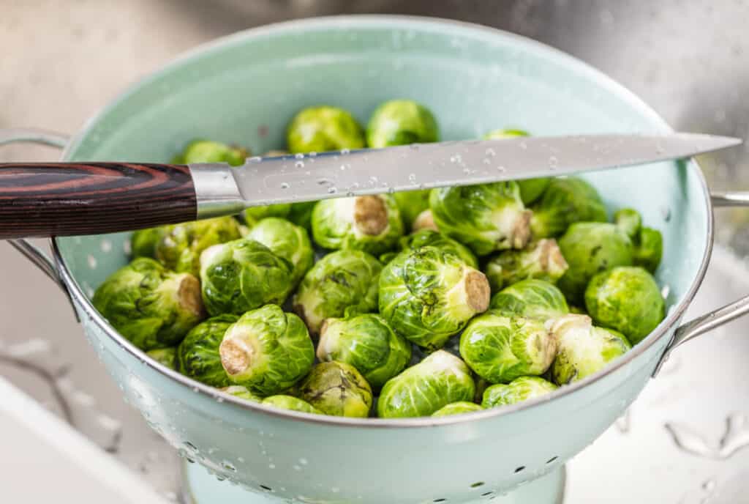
Prompt: How wide must the gripper open to fit around the brussels sprout at x=150, y=304 in centimetres? Tell me briefly.
Response: Maybe 3.9cm.

Prompt: What's the actual width across the metal knife bolster at x=216, y=190 in centimetres? Tell me briefly.
Response: 1.4cm, roughly.

Prompt: Tell me the distance from the camera to the metal knife bolster at x=216, y=190. Measure in centimetres. Tell me briefly.
Response: The metal knife bolster at x=216, y=190 sits about 37.3cm away.

Prompt: How long is the stainless steel knife blade at x=433, y=166 in centimetres? Tell me briefly.
Response: It's about 18.6cm long.

